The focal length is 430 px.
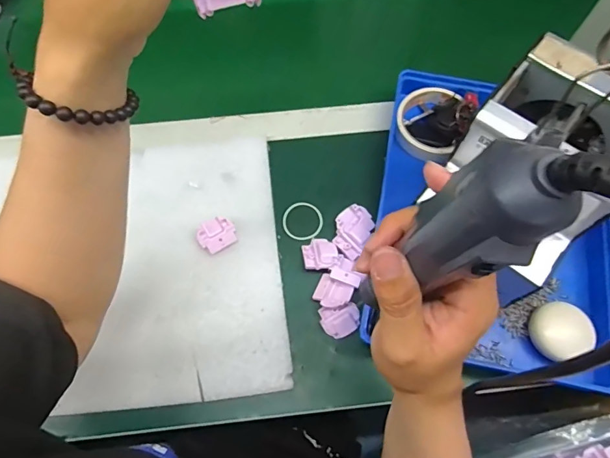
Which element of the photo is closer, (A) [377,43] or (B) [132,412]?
(B) [132,412]

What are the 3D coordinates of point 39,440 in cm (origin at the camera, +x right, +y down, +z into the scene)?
(-14.4, 11.5, 23.4)

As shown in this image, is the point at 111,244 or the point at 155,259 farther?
the point at 155,259

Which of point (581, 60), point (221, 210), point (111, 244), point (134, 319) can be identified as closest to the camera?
point (111, 244)

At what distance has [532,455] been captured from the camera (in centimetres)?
35.6

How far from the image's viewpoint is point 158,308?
0.424 metres

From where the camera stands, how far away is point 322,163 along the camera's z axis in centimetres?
49.7

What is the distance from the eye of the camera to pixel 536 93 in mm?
383

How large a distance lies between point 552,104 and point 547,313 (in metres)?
0.192

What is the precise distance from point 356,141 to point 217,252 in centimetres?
20.8

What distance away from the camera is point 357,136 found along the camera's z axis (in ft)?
1.667

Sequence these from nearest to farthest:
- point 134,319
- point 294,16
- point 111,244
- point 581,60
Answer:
1. point 111,244
2. point 581,60
3. point 134,319
4. point 294,16

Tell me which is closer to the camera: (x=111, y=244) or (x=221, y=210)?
(x=111, y=244)

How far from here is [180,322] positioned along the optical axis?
42.2cm

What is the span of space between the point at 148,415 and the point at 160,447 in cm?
11.4

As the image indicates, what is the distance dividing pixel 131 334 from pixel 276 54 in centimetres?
56.0

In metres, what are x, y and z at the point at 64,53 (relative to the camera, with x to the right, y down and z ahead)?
(-0.123, -0.090, 0.218)

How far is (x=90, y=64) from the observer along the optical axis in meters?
0.219

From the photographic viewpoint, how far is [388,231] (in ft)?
0.788

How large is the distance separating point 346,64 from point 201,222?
18.18 inches

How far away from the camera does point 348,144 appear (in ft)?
1.658

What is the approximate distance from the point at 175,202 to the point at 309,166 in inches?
6.06

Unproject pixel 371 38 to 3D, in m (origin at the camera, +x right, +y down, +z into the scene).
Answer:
(0.112, -0.323, 0.724)
